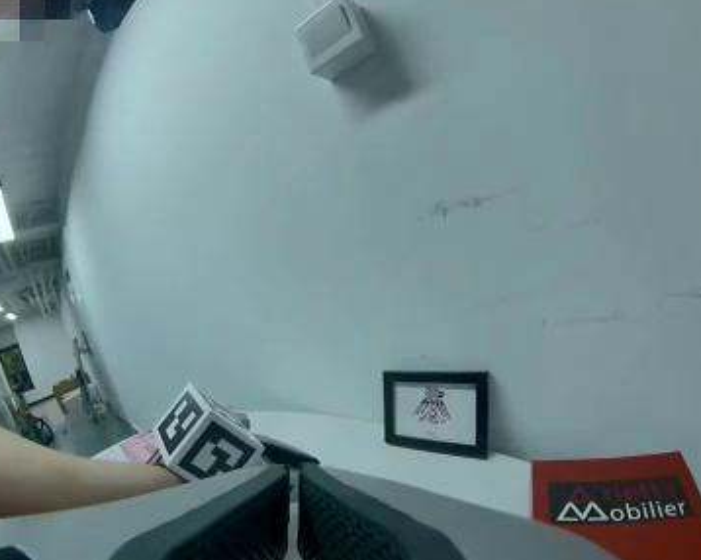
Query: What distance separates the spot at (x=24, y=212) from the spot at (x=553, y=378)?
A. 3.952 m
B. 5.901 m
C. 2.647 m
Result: A. 3.952 m
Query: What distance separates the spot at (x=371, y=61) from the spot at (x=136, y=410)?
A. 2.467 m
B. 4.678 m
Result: A. 2.467 m
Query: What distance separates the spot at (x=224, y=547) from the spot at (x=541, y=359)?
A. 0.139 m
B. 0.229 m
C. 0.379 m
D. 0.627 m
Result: C. 0.379 m
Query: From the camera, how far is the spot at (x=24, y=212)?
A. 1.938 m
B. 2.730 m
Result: A. 1.938 m
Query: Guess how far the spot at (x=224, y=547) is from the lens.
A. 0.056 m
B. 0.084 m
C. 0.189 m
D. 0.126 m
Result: A. 0.056 m
